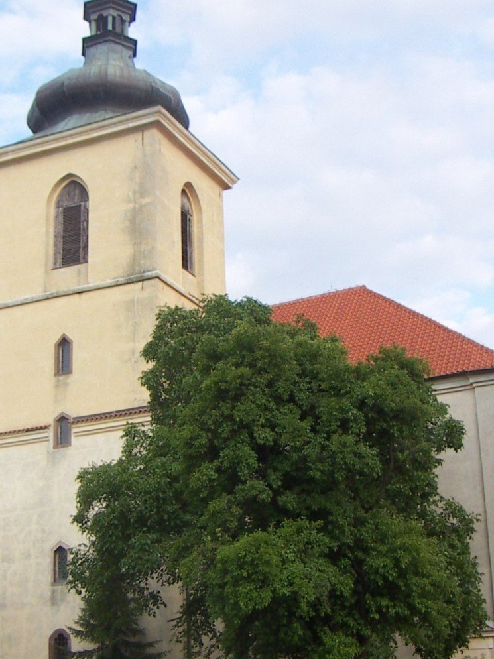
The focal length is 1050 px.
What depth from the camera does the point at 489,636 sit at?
2376 centimetres

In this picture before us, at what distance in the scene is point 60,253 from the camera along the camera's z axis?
3151 cm

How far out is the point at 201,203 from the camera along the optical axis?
1331 inches

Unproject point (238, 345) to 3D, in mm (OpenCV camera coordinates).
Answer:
(-158, 285, 19077)

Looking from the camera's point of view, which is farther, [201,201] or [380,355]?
[201,201]

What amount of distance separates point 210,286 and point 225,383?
14.8 m

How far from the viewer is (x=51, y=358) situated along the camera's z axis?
29.9 metres

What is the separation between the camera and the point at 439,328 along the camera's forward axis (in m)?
28.6

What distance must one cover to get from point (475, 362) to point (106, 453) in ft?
32.9

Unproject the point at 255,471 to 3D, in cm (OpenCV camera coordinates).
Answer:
(15, 249, 1840)

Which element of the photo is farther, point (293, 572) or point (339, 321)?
point (339, 321)

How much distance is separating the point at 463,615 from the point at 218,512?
216 inches

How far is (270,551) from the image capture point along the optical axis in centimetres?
1662

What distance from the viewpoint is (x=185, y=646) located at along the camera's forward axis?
25.2m

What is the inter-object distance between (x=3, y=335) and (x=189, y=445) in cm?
1379

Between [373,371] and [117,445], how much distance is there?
1123 cm

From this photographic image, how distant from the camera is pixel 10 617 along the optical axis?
27901mm

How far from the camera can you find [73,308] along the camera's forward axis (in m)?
30.3

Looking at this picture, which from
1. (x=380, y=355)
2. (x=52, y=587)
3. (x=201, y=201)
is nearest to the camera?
(x=380, y=355)

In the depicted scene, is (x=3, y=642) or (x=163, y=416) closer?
(x=163, y=416)

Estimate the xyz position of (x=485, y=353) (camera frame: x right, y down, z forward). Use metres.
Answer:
(6.03, 0.62, 26.80)

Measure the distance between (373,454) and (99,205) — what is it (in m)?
16.0

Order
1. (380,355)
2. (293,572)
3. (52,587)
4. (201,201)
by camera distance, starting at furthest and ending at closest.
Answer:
(201,201) → (52,587) → (380,355) → (293,572)
